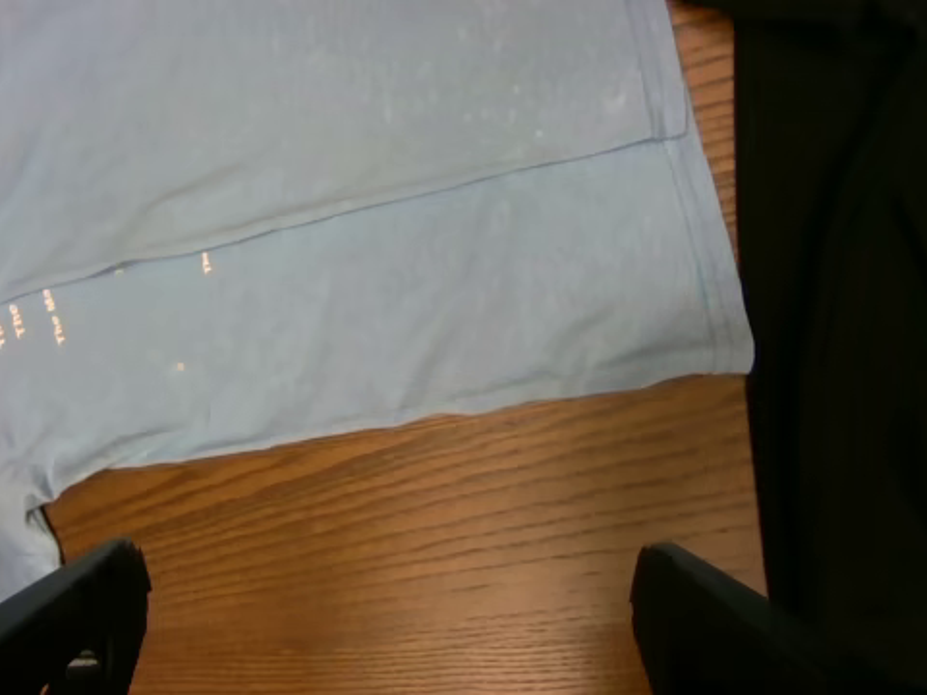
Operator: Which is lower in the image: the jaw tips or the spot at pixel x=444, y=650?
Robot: the spot at pixel x=444, y=650
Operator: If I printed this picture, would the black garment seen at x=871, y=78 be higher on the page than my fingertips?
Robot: yes
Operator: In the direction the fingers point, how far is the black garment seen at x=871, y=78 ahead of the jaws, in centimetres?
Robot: 18.9 cm
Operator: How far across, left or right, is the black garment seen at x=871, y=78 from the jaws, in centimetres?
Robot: right: 18.5 cm
